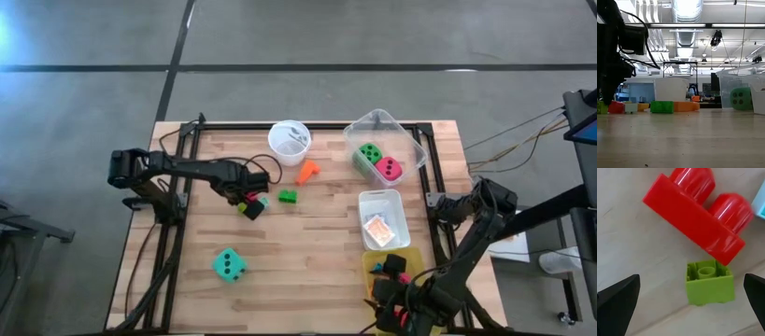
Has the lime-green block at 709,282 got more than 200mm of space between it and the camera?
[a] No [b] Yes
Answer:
a
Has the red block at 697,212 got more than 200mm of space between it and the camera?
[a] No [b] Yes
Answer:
a
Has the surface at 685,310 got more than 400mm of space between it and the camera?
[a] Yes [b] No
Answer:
b
